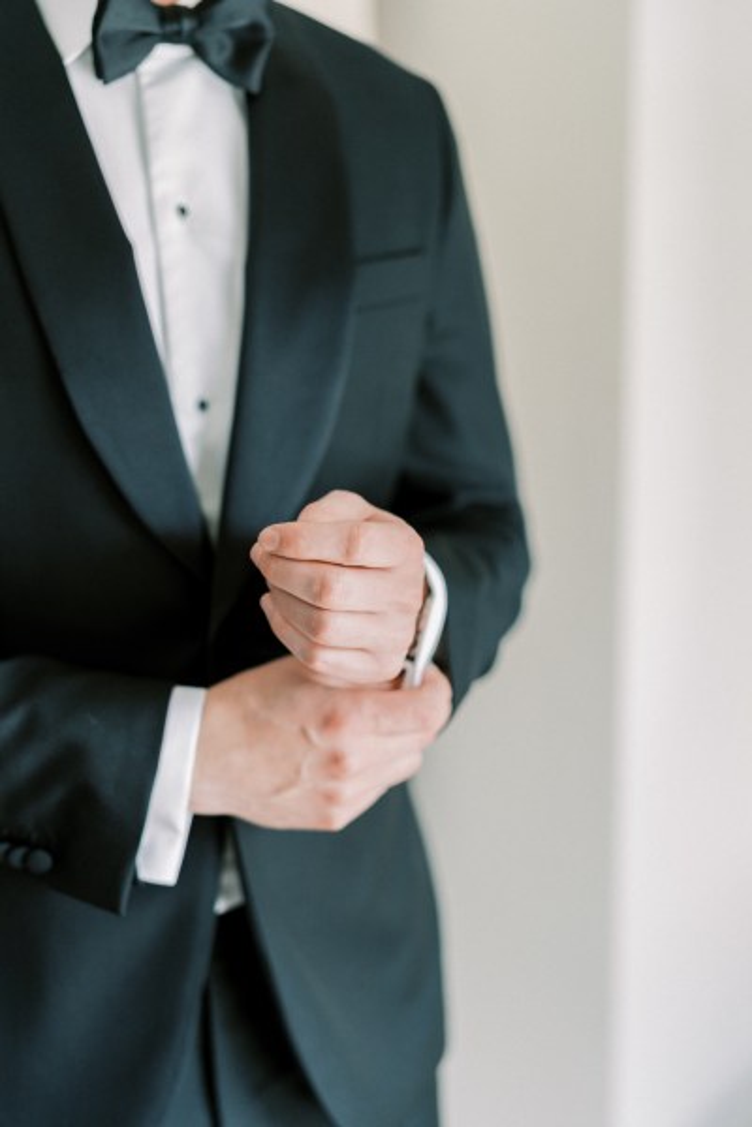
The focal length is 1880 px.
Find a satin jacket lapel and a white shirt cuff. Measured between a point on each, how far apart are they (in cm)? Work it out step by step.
Satin jacket lapel: pixel (286, 307), depth ≈ 101.1 cm
White shirt cuff: pixel (172, 791), depth ≈ 96.6 cm
Difference in the image plane ≈ 26.1 cm
Depth difference = 101.1 - 96.6 = 4.5 cm
Straight-line distance = √(difference in the image plane² + depth difference²) = √(26.1² + 4.5²) = 26.5 cm
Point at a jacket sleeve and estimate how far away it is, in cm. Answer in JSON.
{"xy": [465, 449], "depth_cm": 116.2}
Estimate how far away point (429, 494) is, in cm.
118.0
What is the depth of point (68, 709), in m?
0.96
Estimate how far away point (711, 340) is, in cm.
128.4
